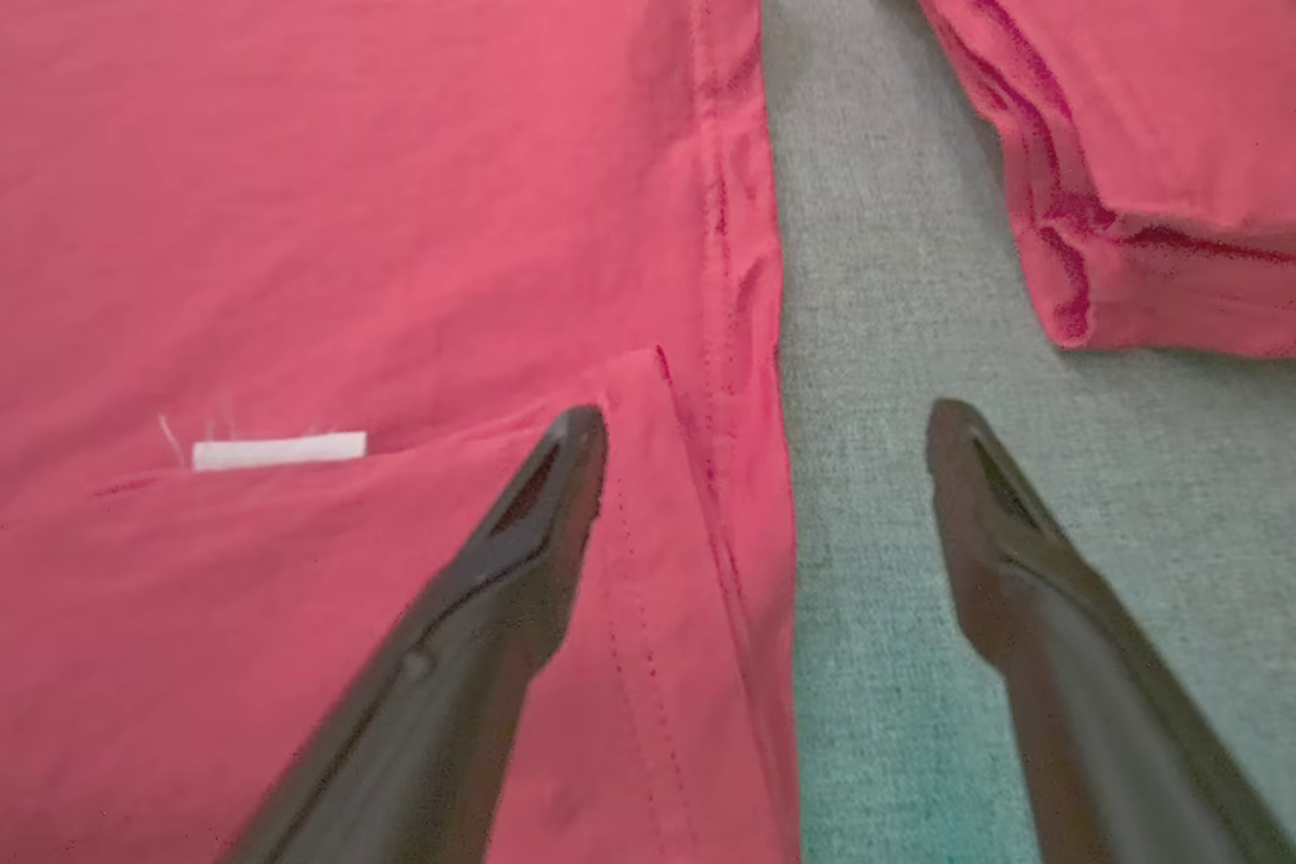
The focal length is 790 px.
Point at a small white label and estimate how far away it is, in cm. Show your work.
Location: (339, 447)
Edge pixels: (192, 457), (365, 446)
Size in the image = √((365 - 192)² + (457 - 446)²) = 173 px
Real size ≈ 2.7 cm
Distance from the camera = focal length · real size / size in the image = 790 · 2.7 / 173 = 12.3 cm
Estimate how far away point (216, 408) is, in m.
0.14
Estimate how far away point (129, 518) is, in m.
0.12
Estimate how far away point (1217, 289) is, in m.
0.15
